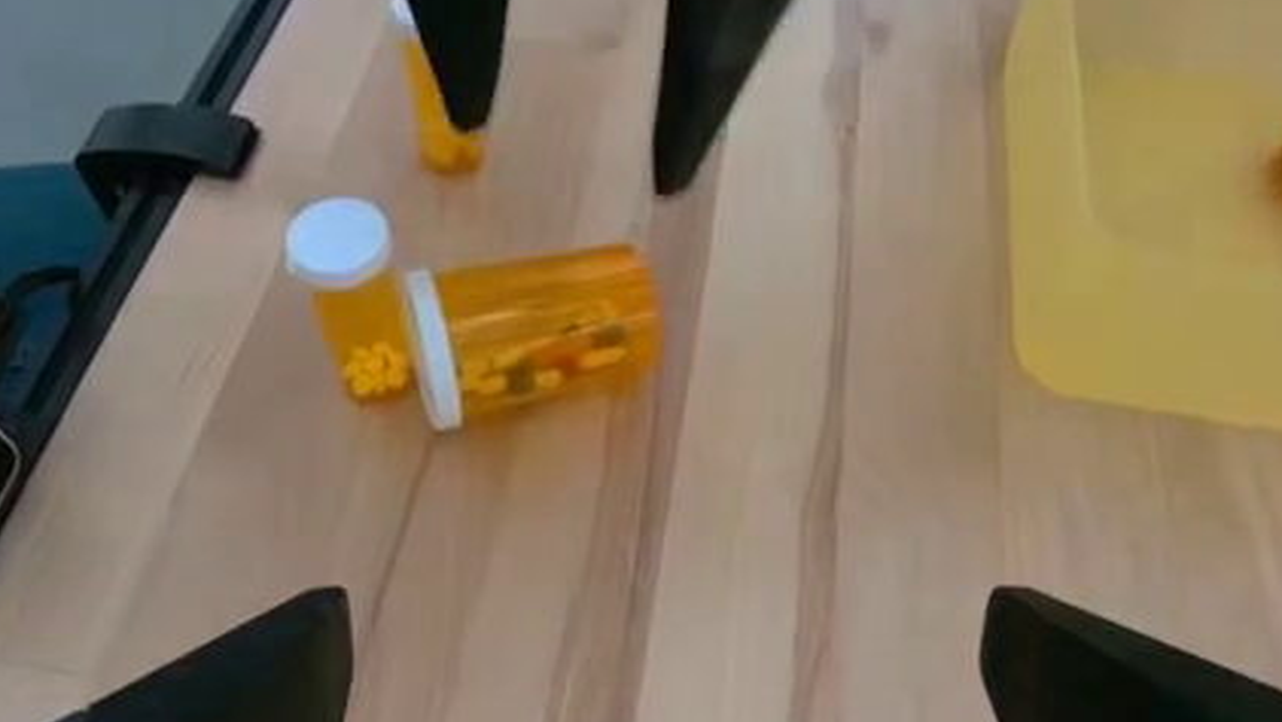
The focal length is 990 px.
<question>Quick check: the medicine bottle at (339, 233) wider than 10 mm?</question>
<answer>yes</answer>
